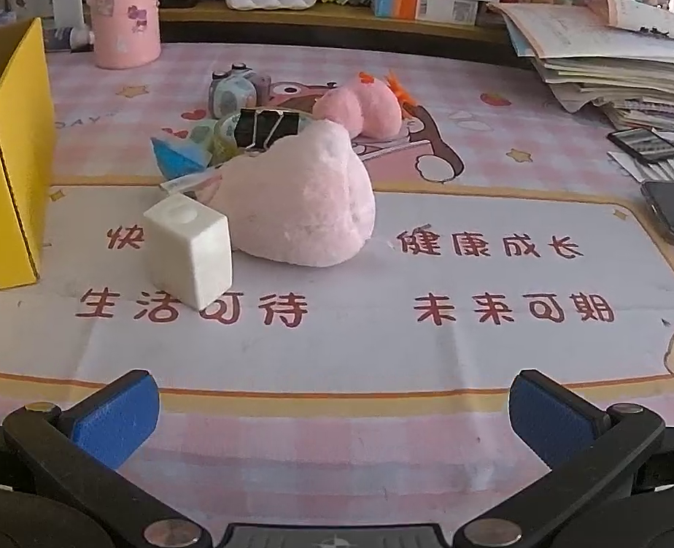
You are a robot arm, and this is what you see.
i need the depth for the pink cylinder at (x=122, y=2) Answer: 546 millimeters
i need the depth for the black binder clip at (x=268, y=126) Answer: 358 millimeters
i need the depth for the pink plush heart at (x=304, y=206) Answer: 300 millimeters
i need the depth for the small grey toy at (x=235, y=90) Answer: 474 millimeters
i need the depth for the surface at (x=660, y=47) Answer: 505 millimeters
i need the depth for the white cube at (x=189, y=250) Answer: 279 millimeters
